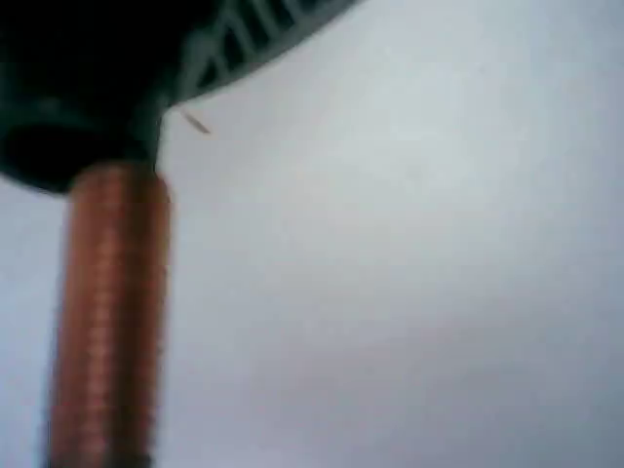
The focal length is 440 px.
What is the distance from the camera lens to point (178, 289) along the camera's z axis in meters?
0.20

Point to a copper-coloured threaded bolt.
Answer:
(106,311)
